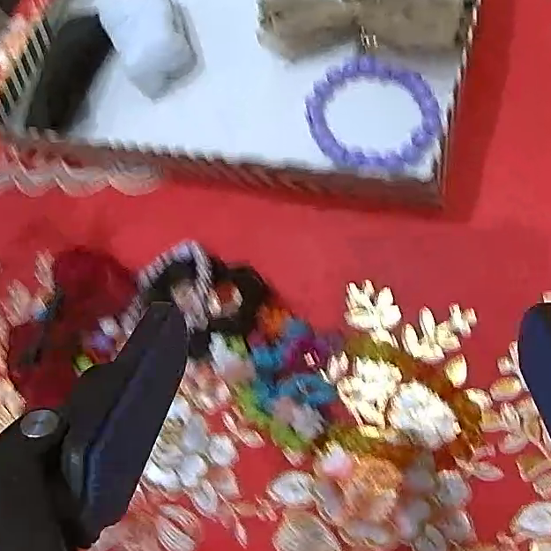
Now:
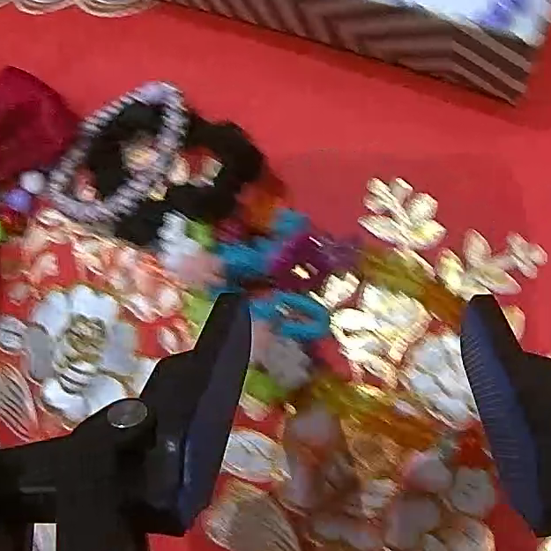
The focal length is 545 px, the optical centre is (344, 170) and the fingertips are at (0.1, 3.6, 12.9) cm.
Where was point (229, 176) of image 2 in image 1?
[249, 302]
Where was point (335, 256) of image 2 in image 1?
[330, 344]
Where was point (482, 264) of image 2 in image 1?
[433, 331]
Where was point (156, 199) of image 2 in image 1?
[202, 328]
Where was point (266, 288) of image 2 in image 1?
[287, 374]
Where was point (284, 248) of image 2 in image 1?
[294, 344]
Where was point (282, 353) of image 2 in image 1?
[304, 415]
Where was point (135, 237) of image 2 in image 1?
[192, 354]
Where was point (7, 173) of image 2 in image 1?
[89, 324]
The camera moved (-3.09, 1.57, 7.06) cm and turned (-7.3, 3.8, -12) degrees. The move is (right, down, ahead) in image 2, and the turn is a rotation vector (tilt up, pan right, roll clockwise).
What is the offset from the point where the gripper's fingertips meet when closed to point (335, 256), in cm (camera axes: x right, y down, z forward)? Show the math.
Same point in image 1: (330, 344)
Lens distortion: small
Without the rotation = (330, 344) rotated by (7.3, -3.8, 12) degrees = (267, 261)
Parallax in x = 267 - 335 = -68 px
Pixels from centre = 267 - 344 = -77 px
Depth = (focal length · move right - pixels from centre · move ahead) / parallax = (545 · (-3.09) - (-77) · 7.06) / (-68) = (-1684.05 - (-543.62)) / (-68) = -1140.43 / (-68) = 16.8 cm
Right of the camera = (x - centre x) · depth / focal length = (335 - 344) · 16.8 / 545 = -0.3 cm
Down from the camera = (y - centre y) · depth / focal length = (256 - 170) · 16.8 / 545 = 2.7 cm
Offset = (right, down, depth) - fingertips = (-0.3, 2.7, 16.8) - (0.1, 3.6, 12.9) = (-0.4, -0.9, 3.9) cm
If I closed now, would that point be between the fingertips? no
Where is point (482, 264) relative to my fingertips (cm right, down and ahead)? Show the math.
Same point in image 1: (433, 331)
Lens distortion: small
Without the rotation = (433, 331) rotated by (7.3, -3.8, 12) degrees = (367, 268)
Parallax in x = 367 - 482 = -115 px
Pixels from centre = 367 - 344 = 23 px
Depth = (focal length · move right - pixels from centre · move ahead) / parallax = (545 · (-3.09) - 23 · 7.06) / (-115) = (-1684.05 - 162.38) / (-115) = -1846.43 / (-115) = 16.1 cm
Right of the camera ≈ 4.2 cm
Down from the camera ≈ 2.9 cm
Offset = (right, down, depth) - fingertips = (4.2, 2.9, 16.1) - (0.1, 3.6, 12.9) = (4.1, -0.7, 3.2) cm
If I closed now, would that point be between the fingertips? no
